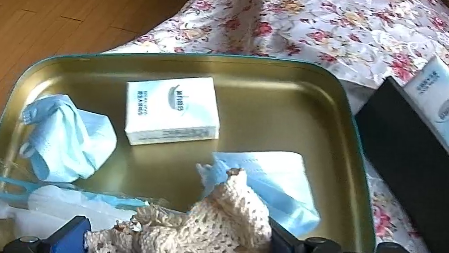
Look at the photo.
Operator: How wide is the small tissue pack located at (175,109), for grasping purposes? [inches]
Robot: 2.9 in
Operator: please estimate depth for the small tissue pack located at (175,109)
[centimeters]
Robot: Somewhere near 27.2 cm.
